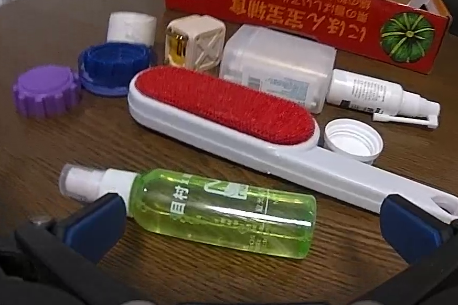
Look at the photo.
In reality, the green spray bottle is 31 mm wide.
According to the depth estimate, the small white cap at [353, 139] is 254 mm from the camera.
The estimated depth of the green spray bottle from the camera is 171 mm.
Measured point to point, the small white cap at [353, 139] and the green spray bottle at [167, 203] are 136 mm apart.
